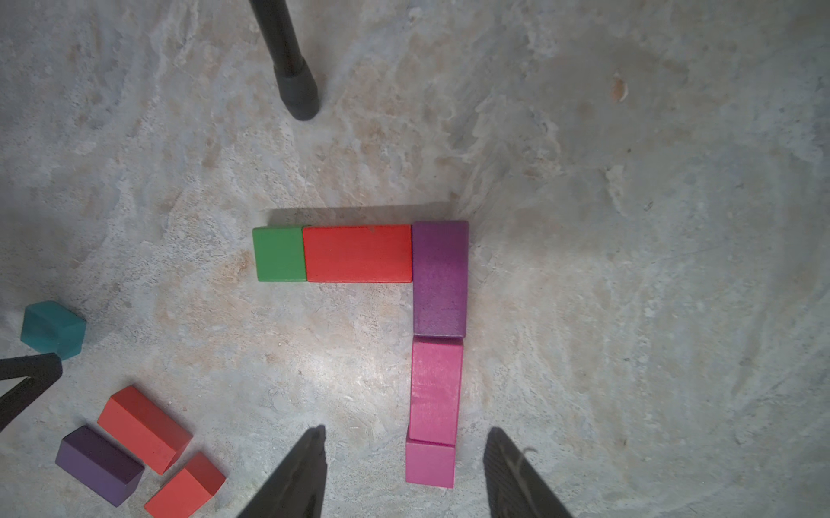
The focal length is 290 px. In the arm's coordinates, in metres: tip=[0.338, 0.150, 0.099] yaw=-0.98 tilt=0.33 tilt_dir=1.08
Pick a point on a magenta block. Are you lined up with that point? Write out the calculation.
Magenta block: at (436, 353)
Spot straight below the gripper: (426, 342)
Gap right in the picture ~ 0.006 m
Gap up in the picture ~ -0.005 m
Picture right, in the arm's axes = (cos(yaw), sin(yaw)) = (cos(-0.98), sin(-0.98)) = (0.557, -0.830)
Picture up, in the arm's axes = (-sin(yaw), cos(yaw)) = (0.830, 0.557)
Move = gap right * picture right + gap up * picture up = 0.006 * (0.557, -0.830) + (-0.005) * (0.830, 0.557) = (-0.001, -0.008) m
Goal = tip + move = (0.338, 0.150) + (-0.001, -0.008) = (0.337, 0.142) m
Distance to move = sqrt((-0.001)**2 + (-0.008)**2) = 0.008 m
Lined up (within 0.02 m)? 0.008 < 0.02, so yes
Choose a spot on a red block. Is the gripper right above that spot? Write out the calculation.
Red block: at (350, 254)
Spot straight below the gripper: (426, 342)
Gap right in the picture ~ -0.044 m
Gap up in the picture ~ 0.046 m
Picture right, in the arm's axes = (cos(yaw), sin(yaw)) = (cos(-0.98), sin(-0.98)) = (0.557, -0.830)
Picture up, in the arm's axes = (-sin(yaw), cos(yaw)) = (0.830, 0.557)
Move = gap right * picture right + gap up * picture up = -0.044 * (0.557, -0.830) + 0.046 * (0.830, 0.557) = (0.014, 0.062) m
Goal = tip + move = (0.338, 0.150) + (0.014, 0.062) = (0.352, 0.212) m
Distance to move = sqrt(0.014**2 + 0.062**2) = 0.064 m
Lined up (within 0.02 m)? 0.064 >= 0.02, so no
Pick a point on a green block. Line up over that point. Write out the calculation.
Green block: at (278, 243)
Spot straight below the gripper: (426, 342)
Gap right in the picture ~ -0.086 m
Gap up in the picture ~ 0.052 m
Picture right, in the arm's axes = (cos(yaw), sin(yaw)) = (cos(-0.98), sin(-0.98)) = (0.557, -0.830)
Picture up, in the arm's axes = (-sin(yaw), cos(yaw)) = (0.830, 0.557)
Move = gap right * picture right + gap up * picture up = -0.086 * (0.557, -0.830) + 0.052 * (0.830, 0.557) = (-0.005, 0.100) m
Goal = tip + move = (0.338, 0.150) + (-0.005, 0.100) = (0.333, 0.250) m
Distance to move = sqrt((-0.005)**2 + 0.100**2) = 0.100 m
Already lined up (within 0.02 m)? 0.100 >= 0.02, so no
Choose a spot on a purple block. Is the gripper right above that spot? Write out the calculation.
Purple block: at (439, 238)
Spot straight below the gripper: (426, 342)
Gap right in the picture ~ 0.006 m
Gap up in the picture ~ 0.055 m
Picture right, in the arm's axes = (cos(yaw), sin(yaw)) = (cos(-0.98), sin(-0.98)) = (0.557, -0.830)
Picture up, in the arm's axes = (-sin(yaw), cos(yaw)) = (0.830, 0.557)
Move = gap right * picture right + gap up * picture up = 0.006 * (0.557, -0.830) + 0.055 * (0.830, 0.557) = (0.049, 0.026) m
Goal = tip + move = (0.338, 0.150) + (0.049, 0.026) = (0.387, 0.176) m
Distance to move = sqrt(0.049**2 + 0.026**2) = 0.055 m
Lined up (within 0.02 m)? 0.055 >= 0.02, so no
